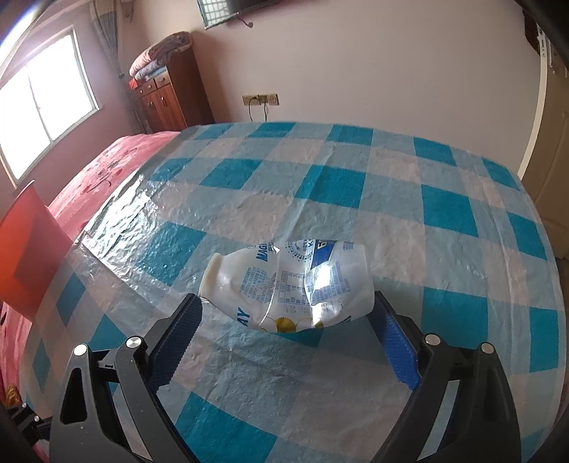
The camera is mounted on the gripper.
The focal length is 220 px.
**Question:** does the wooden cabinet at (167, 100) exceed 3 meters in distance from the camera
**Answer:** no

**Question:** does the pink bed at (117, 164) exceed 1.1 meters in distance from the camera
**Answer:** no

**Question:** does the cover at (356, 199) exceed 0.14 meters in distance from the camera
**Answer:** yes

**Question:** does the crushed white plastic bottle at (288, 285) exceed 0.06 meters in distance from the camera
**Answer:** yes

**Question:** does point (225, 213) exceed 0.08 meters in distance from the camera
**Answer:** yes

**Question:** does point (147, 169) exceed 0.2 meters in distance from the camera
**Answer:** yes

